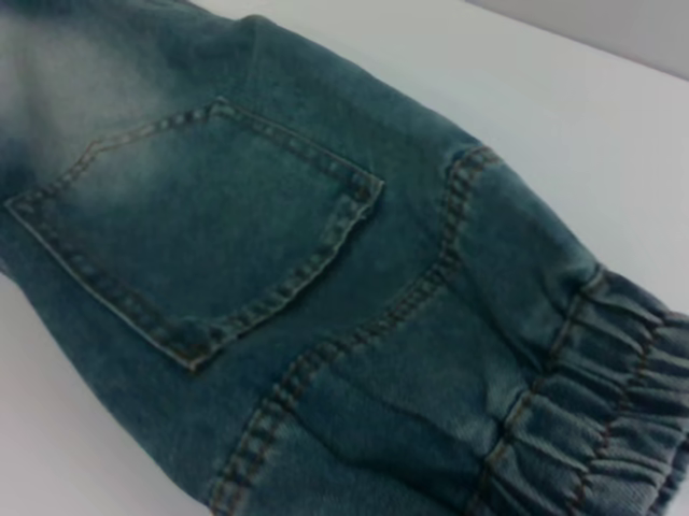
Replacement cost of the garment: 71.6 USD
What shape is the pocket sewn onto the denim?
Five-sided, with a shallow point
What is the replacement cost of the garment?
The replacement cost of the garment is 71.6 USD.
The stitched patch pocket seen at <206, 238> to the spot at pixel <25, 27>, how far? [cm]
roughly 17.5 centimeters
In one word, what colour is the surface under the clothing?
White
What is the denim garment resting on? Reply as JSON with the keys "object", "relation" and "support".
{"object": "denim garment", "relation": "on", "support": "white surface"}
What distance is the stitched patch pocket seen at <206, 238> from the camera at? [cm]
roughly 28.6 centimeters
